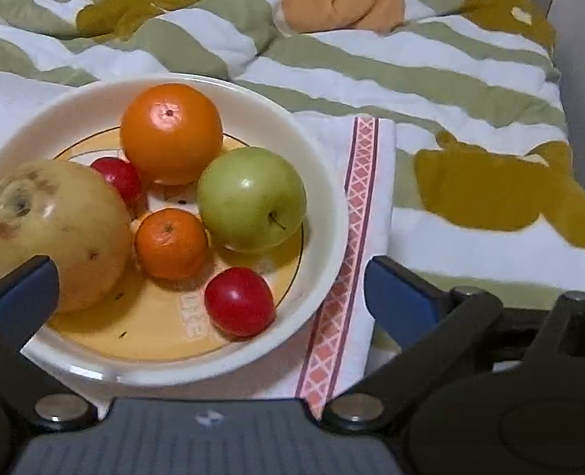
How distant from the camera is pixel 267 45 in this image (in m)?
0.705

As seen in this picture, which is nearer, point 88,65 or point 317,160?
point 317,160

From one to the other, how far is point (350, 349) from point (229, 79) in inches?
19.95

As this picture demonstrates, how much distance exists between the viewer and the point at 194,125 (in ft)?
0.849

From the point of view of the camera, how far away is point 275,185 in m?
0.238

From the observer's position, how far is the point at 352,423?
6.2 cm

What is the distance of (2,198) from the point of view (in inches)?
7.76

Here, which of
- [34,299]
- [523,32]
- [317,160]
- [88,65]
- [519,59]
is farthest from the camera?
[523,32]

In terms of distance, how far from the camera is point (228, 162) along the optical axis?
24.4 cm

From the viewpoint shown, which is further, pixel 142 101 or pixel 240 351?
pixel 142 101

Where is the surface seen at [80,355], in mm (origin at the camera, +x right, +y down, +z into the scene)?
(-88, 54, 199)

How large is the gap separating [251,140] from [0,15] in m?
0.621

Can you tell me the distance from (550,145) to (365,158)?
0.370 m

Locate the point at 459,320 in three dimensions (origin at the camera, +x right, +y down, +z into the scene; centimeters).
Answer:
(3.0, 1.6, 8.8)

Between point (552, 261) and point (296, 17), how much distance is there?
52.8cm

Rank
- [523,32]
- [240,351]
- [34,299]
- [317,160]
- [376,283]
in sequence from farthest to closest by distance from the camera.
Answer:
[523,32], [317,160], [240,351], [376,283], [34,299]

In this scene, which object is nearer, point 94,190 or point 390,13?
point 94,190

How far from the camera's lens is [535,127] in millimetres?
631

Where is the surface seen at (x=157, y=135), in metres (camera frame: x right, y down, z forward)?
(-0.071, -0.053, 0.257)

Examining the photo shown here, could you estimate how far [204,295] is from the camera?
251mm

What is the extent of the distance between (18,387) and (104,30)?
0.727m

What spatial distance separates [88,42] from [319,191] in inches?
22.01

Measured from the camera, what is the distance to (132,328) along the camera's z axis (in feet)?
0.764
